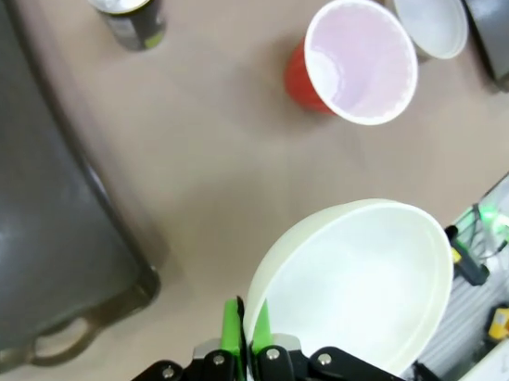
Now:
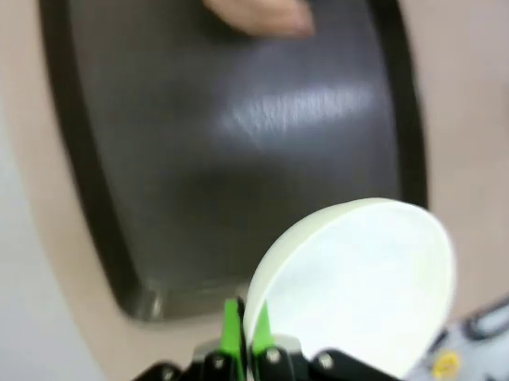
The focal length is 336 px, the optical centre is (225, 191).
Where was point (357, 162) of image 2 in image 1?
[64, 211]
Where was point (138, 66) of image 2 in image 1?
out of view
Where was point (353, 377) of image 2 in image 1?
on the gripper
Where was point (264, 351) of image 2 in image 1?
on the gripper
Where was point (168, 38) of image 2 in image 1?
out of view
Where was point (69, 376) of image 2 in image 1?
out of view
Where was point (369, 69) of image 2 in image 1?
[45, 122]
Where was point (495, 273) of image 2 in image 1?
hidden
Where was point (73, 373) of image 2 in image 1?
out of view
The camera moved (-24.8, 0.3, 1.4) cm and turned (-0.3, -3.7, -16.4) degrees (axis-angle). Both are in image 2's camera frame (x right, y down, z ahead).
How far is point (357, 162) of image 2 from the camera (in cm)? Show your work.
In image 1: (64, 211)
Lens distortion: too large to triangulate
Depth ≈ 28.4 cm
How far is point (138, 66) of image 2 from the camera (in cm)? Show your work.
In image 1: out of view, so can't triangulate
Depth ≈ 23.7 cm
